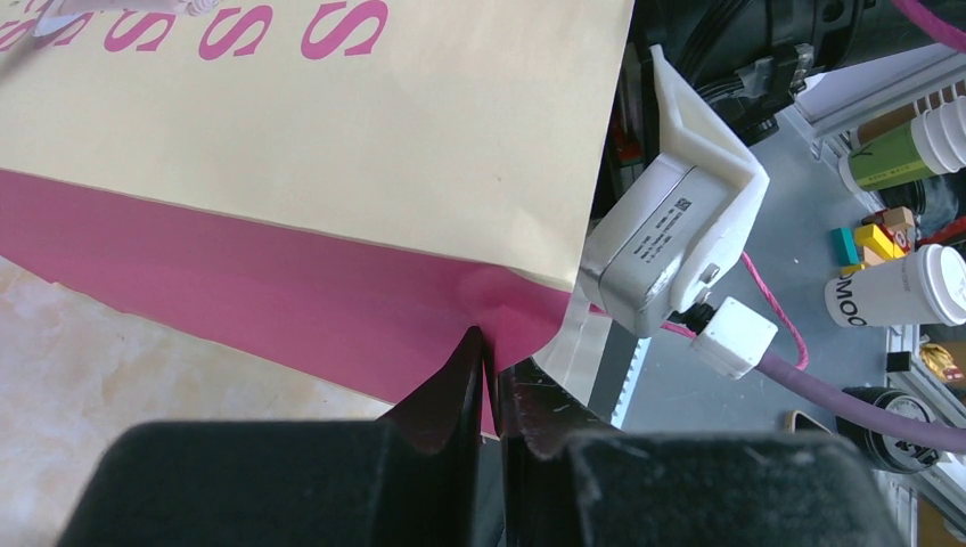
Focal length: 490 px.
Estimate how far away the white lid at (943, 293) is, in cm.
54.2
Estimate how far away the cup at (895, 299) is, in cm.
55.9
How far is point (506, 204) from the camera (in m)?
0.092
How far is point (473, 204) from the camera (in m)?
0.093
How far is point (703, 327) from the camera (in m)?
0.158
